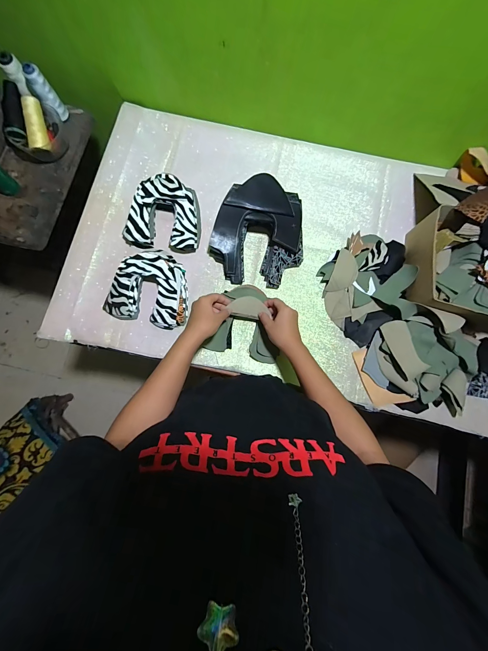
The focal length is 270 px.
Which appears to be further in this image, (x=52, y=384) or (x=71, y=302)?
(x=52, y=384)

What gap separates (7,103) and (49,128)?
0.079 m

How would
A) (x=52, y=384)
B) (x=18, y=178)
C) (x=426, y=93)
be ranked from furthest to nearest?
(x=52, y=384)
(x=18, y=178)
(x=426, y=93)

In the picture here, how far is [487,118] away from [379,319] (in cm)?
44.5

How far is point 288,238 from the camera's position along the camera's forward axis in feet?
1.906

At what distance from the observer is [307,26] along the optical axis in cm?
46.8

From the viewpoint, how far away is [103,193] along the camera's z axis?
2.110ft

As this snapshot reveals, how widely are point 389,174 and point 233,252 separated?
0.439m

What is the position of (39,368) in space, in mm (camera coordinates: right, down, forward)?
(-992, 208, 1330)

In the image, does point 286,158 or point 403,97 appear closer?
point 403,97

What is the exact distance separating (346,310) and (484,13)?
0.503 metres

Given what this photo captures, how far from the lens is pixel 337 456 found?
22.4 centimetres

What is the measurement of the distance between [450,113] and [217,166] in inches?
19.72

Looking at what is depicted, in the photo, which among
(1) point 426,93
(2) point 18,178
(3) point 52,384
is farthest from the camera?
(3) point 52,384

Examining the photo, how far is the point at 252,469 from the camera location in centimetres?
21.1

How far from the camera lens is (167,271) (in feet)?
1.897

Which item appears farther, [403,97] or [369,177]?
[369,177]

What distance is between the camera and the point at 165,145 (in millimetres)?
681

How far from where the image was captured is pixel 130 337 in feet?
1.952

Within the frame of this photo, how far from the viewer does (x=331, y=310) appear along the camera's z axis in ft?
2.001

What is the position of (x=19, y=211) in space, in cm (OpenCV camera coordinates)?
(-53.9, -27.5, 65.8)

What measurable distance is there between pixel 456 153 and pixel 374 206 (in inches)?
8.04

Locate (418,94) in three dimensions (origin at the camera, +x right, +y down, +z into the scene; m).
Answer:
(0.349, -0.461, 0.547)
